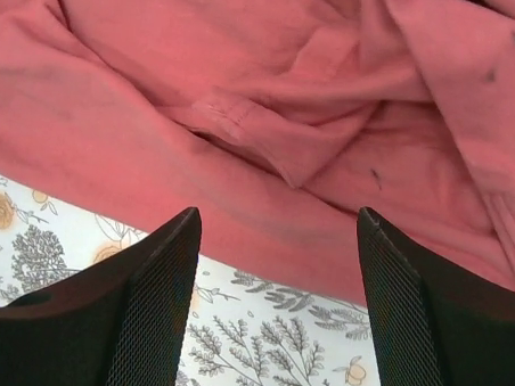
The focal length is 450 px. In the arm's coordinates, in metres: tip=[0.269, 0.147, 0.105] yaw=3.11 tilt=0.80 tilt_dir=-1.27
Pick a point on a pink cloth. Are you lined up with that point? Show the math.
Pink cloth: pixel (254, 64)
Where the gripper would land if lowered straight down: (330, 179)
Error right in the picture: about -0.044 m
Error up in the picture: about 0.059 m
Picture right, in the arm's axes = (cos(yaw), sin(yaw)) = (cos(3.11), sin(3.11)) = (-1.000, 0.032)
Picture up, in the arm's axes = (-sin(yaw), cos(yaw)) = (-0.032, -1.000)
Move = error right * picture right + error up * picture up = -0.044 * (-1.000, 0.032) + 0.059 * (-0.032, -1.000) = (0.042, -0.060) m
Goal = tip + move = (0.269, 0.147) + (0.042, -0.060) = (0.311, 0.087) m
Length of the move = sqrt(0.042^2 + (-0.060)^2) = 0.073 m
Lined up (within 0.02 m)? 0.073 >= 0.02, so no
